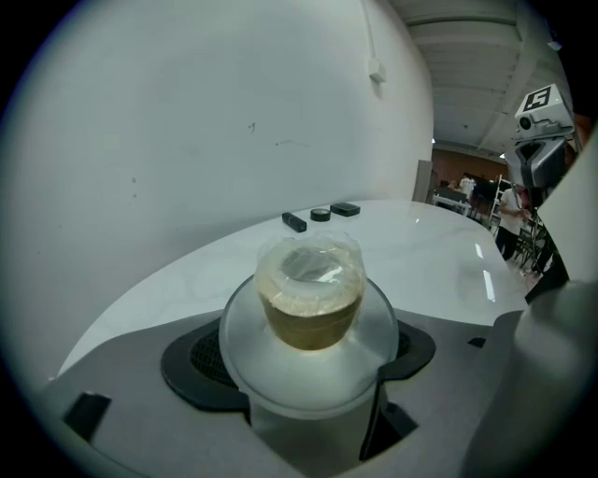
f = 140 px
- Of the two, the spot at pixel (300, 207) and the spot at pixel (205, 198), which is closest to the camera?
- The spot at pixel (205, 198) is closer to the camera.
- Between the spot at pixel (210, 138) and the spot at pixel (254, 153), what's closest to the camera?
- Pretty sure it's the spot at pixel (210, 138).
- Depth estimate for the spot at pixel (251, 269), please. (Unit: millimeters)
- Somewhere near 180 millimetres.
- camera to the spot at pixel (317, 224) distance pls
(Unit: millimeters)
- 310 millimetres, roughly.
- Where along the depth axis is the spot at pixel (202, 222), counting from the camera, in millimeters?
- That's 254 millimetres.
